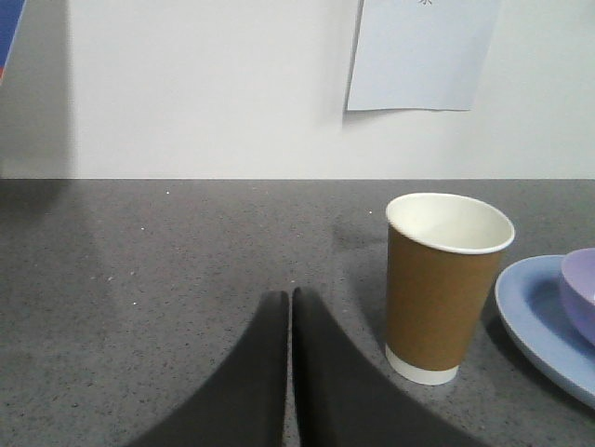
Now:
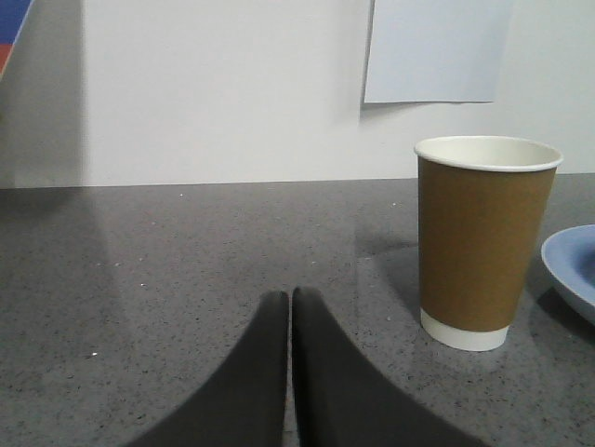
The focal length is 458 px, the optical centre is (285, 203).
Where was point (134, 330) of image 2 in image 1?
[130, 357]
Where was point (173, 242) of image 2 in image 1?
[162, 254]
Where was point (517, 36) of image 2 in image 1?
[499, 48]
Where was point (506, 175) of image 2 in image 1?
[463, 255]
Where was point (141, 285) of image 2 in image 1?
[134, 305]
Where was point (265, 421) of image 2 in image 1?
on the gripper
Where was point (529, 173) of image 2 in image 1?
[483, 254]
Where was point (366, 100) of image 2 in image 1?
[349, 107]
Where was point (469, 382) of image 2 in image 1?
hidden
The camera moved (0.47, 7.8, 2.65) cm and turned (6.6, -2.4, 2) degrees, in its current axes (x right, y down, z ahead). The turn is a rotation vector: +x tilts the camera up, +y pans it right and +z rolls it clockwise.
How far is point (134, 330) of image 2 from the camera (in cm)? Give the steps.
Match in image 1: (130, 357)
Lens distortion: small
Corrected for the turn = (130, 357) rotated by (-6.6, 2.4, -2) degrees = (151, 421)
Disparity in y = 421 − 330 = 91 px
Pixels from centre = 421 − 203 = 218 px
Depth = (focal length × move down − pixels from centre × move ahead) ÷ disparity = (458 × 7.8 − 218 × 2.65) ÷ 91 = (3572.4 − 577.7) ÷ 91 = 2994.7 ÷ 91 = 32.9 cm
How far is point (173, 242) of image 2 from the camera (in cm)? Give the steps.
Match in image 1: (162, 254)
Lens distortion: small
Corrected for the turn = (162, 254) rotated by (-6.6, 2.4, -2) degrees = (183, 312)
Disparity in y = 312 − 242 = 70 px
Pixels from centre = 312 − 203 = 109 px
Depth = (focal length × move down − pixels from centre × move ahead) ÷ disparity = (458 × 7.8 − 109 × 2.65) ÷ 70 = (3572.4 − 288.85) ÷ 70 = 3283.55 ÷ 70 = 46.9 cm
